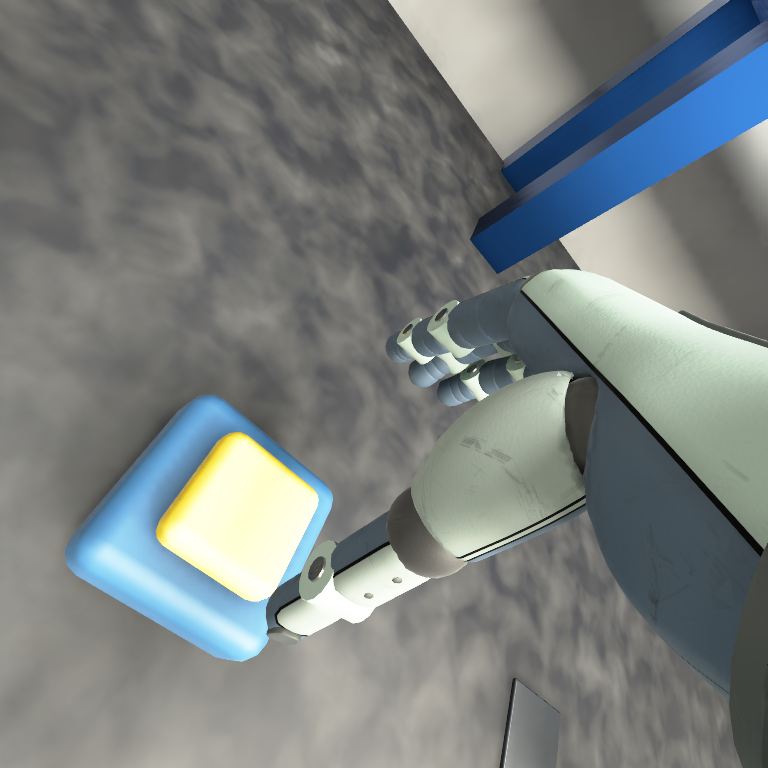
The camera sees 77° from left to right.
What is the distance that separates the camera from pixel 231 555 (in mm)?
207

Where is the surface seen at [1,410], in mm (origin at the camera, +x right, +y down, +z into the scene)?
(-186, 13, 236)

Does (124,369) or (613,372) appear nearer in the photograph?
(613,372)

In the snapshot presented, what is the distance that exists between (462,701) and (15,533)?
32.2cm

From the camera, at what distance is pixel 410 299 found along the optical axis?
49.1 cm

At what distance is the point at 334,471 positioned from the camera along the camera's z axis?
0.358 metres

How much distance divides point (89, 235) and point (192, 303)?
0.069 meters

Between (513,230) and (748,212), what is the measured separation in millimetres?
522

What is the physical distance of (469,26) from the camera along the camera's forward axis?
0.772 metres

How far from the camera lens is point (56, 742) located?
0.211m

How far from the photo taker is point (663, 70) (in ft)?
2.003

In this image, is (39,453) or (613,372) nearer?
(613,372)

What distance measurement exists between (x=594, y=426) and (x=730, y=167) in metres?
0.957

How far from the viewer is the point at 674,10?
2.231ft

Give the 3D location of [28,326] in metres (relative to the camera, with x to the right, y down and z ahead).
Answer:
(-0.187, -0.030, 0.255)

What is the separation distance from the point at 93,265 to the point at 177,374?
0.261 feet

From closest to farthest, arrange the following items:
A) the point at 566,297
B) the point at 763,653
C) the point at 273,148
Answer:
1. the point at 763,653
2. the point at 566,297
3. the point at 273,148

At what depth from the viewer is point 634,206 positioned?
0.872 metres

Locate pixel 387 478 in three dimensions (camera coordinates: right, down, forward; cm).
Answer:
(0.3, 7.6, 39.1)

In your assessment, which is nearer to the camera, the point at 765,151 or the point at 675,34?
the point at 675,34

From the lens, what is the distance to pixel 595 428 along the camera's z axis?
0.234 ft

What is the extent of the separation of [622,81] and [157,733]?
80.9 cm

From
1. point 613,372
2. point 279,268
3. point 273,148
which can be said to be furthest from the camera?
point 273,148
